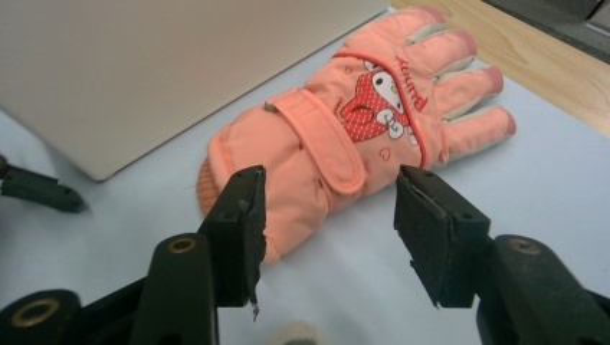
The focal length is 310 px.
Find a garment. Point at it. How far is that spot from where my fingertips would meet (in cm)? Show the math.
Where the fingertips would meet: pixel (329, 190), depth ≈ 11.2 cm
Garment: pixel (376, 117), depth ≈ 16.5 cm
Forward = object depth - fingertip depth = 16.5 - 11.2 = 5.3 cm
Right of the fingertips ≈ 2.9 cm
Down from the fingertips ≈ -3.6 cm
Total distance = √(forward² + right² + down²) = √(5.3² + 2.9² + (-3.6)²) = 7.0 cm
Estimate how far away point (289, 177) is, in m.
0.16
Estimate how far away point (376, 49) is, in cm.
18.2
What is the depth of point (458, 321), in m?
0.16
